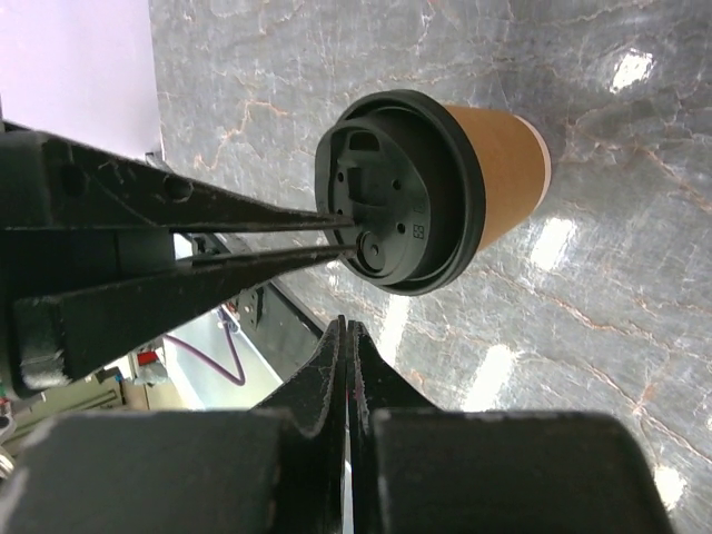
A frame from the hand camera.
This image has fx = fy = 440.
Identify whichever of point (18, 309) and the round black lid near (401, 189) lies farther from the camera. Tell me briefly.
The round black lid near (401, 189), by depth.
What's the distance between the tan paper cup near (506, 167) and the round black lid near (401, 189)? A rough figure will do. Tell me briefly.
About 5 cm, straight-line.
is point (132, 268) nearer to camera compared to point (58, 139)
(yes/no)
No.
